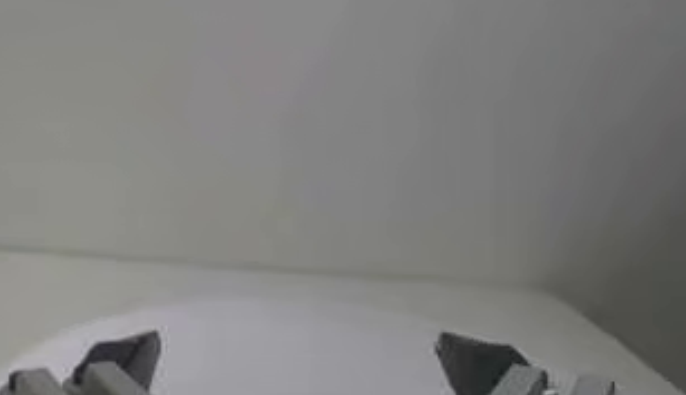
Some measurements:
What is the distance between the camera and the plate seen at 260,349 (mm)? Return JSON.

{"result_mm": 449}

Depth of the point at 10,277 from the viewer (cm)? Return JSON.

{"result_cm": 55.3}

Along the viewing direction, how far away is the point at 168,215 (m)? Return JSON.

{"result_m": 0.646}

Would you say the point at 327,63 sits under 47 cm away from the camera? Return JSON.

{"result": false}

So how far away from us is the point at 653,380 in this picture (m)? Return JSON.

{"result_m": 0.539}

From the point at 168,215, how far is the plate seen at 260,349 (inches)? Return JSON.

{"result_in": 9.3}

